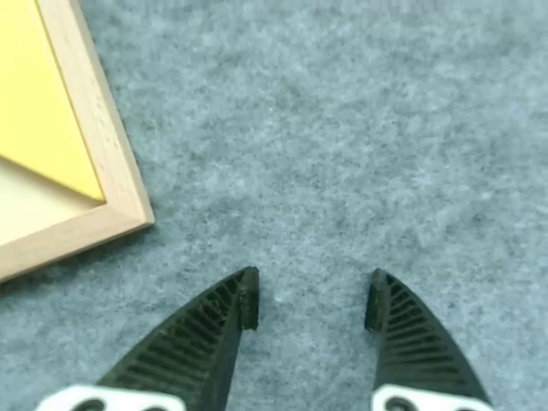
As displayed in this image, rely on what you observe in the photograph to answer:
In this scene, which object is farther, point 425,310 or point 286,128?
point 286,128

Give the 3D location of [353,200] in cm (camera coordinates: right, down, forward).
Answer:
(2.2, -0.2, 12.2)

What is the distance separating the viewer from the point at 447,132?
0.122 meters

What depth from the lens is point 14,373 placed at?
0.407 ft

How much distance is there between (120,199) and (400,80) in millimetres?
94

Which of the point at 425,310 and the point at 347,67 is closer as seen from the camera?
the point at 425,310

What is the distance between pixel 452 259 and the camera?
0.121 metres

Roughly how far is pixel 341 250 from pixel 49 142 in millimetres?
95

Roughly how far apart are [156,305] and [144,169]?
0.142 ft

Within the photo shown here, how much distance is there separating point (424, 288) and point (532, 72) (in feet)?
0.248

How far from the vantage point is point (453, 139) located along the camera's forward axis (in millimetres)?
122

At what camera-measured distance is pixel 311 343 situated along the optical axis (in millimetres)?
122

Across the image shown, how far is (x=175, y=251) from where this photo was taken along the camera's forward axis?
124mm

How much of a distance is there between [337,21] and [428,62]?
3.1 centimetres

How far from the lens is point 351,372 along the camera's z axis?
0.398 ft

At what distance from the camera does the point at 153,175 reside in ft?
0.408

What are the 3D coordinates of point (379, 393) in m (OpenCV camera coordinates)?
(0.018, 0.035, 0.073)

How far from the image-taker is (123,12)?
12.5 centimetres

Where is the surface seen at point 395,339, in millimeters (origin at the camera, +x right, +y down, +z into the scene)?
(26, 31, 90)

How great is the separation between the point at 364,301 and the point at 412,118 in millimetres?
60
